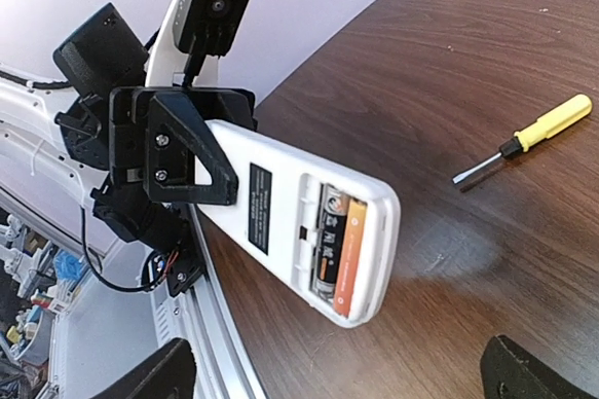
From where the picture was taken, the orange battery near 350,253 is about 11cm away.
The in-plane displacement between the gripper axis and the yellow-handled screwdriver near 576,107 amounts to 21cm right and 4cm up.
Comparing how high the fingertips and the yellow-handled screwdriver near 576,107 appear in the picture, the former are lower.
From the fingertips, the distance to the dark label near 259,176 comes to 8cm.
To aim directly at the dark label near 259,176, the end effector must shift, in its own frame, up.
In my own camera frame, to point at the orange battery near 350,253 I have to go up.
